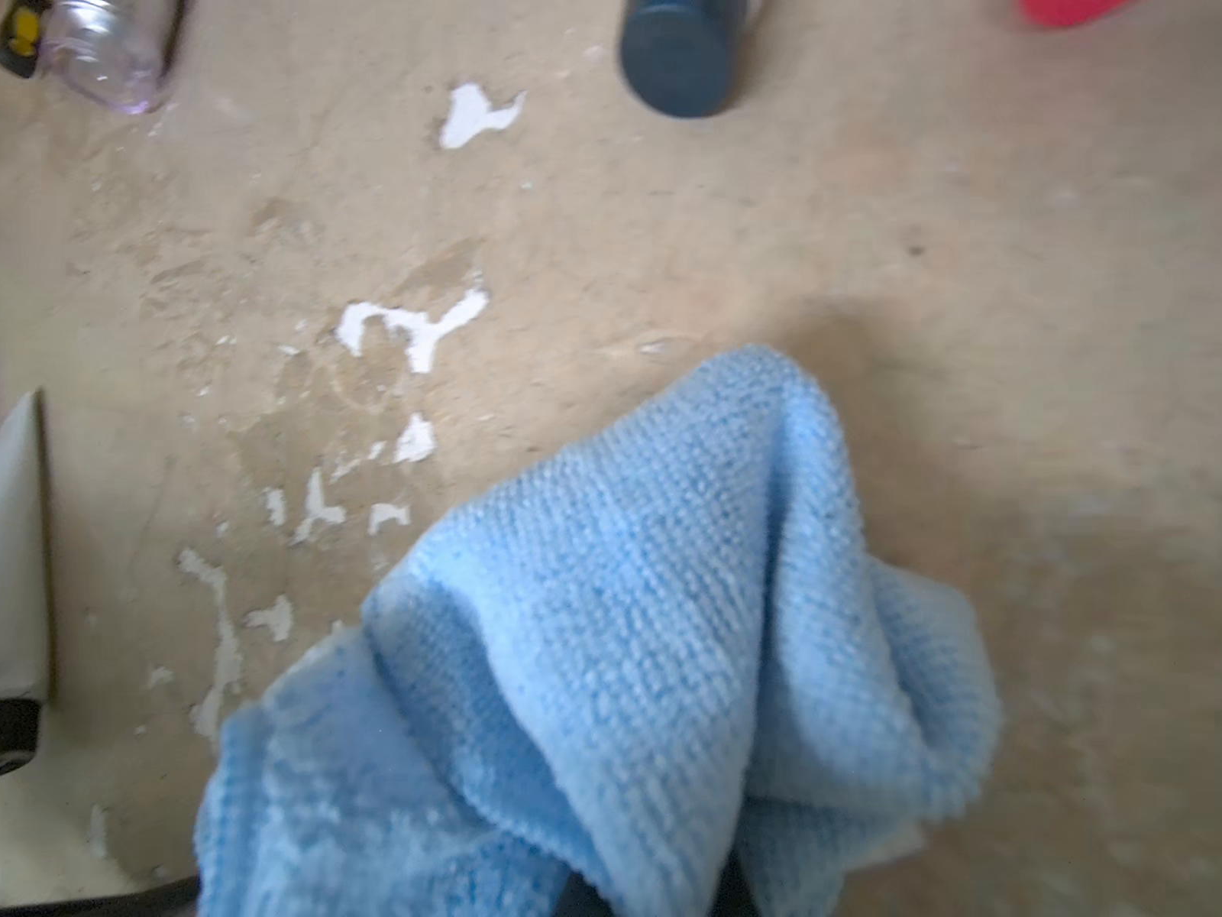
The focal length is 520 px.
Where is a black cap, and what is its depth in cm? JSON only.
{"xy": [680, 36], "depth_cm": 10.7}
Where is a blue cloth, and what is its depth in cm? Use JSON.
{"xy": [654, 590], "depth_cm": 7.2}
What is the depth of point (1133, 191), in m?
0.10
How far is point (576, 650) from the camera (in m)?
0.07
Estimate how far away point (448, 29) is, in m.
0.17
